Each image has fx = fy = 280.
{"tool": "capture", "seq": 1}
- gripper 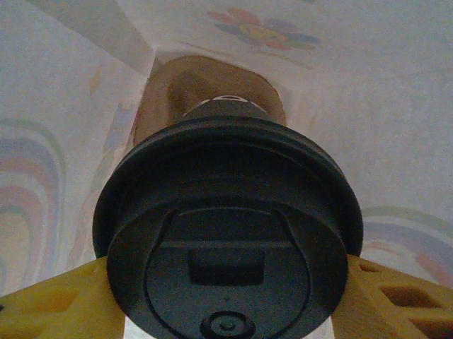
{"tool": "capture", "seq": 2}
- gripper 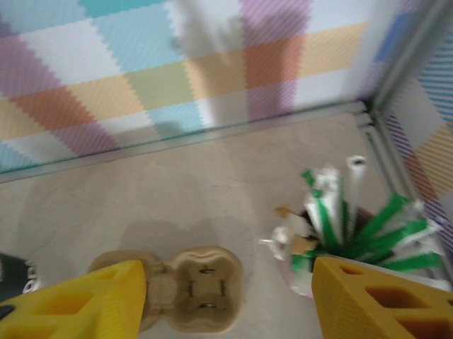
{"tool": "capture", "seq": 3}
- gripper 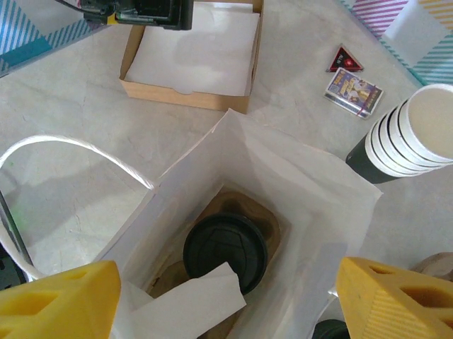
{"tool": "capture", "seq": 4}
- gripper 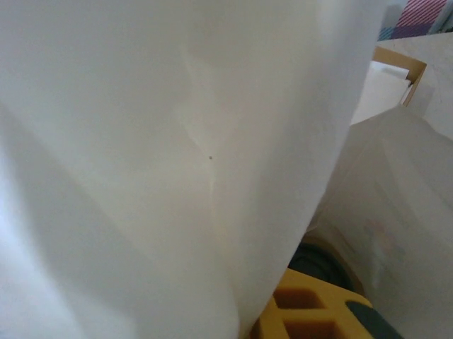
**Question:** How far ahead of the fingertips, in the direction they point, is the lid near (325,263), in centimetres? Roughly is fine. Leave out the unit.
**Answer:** 10

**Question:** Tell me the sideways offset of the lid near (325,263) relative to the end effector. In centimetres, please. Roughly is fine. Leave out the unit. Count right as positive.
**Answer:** 8

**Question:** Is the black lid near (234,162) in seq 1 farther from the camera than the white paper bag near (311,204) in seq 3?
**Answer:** no

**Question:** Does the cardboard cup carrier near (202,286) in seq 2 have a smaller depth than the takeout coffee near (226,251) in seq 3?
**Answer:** no

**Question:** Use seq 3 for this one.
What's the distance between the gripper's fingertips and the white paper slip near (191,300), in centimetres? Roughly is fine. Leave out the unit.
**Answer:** 17

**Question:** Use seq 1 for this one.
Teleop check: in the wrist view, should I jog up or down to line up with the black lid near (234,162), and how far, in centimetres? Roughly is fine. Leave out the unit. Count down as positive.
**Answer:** -4

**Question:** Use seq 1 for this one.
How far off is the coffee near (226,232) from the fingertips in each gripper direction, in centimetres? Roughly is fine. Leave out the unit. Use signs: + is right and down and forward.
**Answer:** 0, -3, -1

